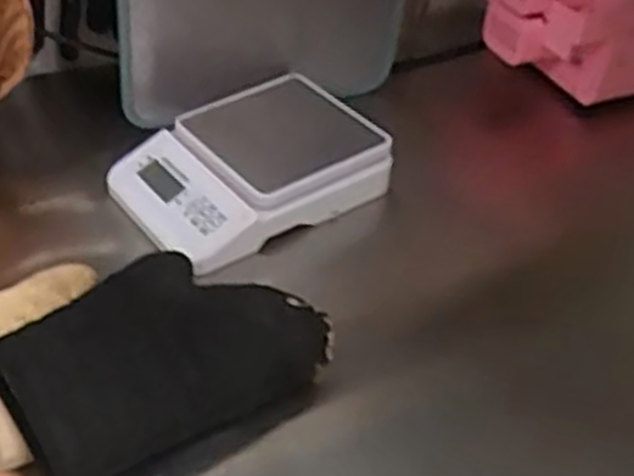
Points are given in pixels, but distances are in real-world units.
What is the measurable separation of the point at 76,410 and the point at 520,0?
576mm

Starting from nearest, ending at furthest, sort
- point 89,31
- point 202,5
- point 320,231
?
point 320,231 < point 202,5 < point 89,31

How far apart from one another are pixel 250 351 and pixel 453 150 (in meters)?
0.47

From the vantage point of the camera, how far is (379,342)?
1159 mm

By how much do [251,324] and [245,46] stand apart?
363 millimetres

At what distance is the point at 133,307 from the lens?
0.59 m

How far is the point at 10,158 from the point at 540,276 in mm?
680

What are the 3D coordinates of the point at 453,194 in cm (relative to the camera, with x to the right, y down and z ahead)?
(15.4, -5.0, 100.9)

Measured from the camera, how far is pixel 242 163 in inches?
28.76

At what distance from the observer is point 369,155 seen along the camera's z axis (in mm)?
751

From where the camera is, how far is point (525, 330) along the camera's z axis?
107.7cm

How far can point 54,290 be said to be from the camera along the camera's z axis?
2.046 feet

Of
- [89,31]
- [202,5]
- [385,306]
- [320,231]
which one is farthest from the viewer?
[385,306]

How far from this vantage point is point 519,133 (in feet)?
3.10

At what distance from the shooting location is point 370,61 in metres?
0.85

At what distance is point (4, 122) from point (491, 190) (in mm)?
600

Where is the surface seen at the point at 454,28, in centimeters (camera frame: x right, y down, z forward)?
(16.3, -25.3, 106.4)

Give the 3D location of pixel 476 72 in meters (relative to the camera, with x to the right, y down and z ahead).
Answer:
(0.167, -0.177, 0.944)

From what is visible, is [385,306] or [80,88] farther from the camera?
[385,306]

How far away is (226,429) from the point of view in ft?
1.87

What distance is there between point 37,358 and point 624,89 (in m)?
0.64

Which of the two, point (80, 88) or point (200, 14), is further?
point (80, 88)

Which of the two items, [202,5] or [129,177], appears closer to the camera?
[129,177]
